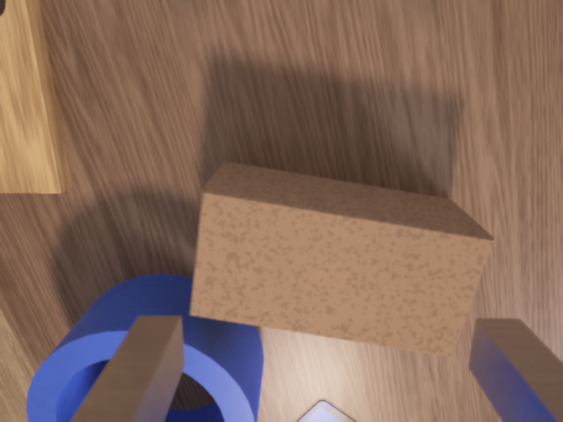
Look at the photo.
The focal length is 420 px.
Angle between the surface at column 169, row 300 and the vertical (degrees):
0
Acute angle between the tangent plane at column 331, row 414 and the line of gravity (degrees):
90
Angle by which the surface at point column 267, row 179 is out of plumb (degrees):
0
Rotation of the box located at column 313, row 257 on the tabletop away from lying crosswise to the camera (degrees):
9
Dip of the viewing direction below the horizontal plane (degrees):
70
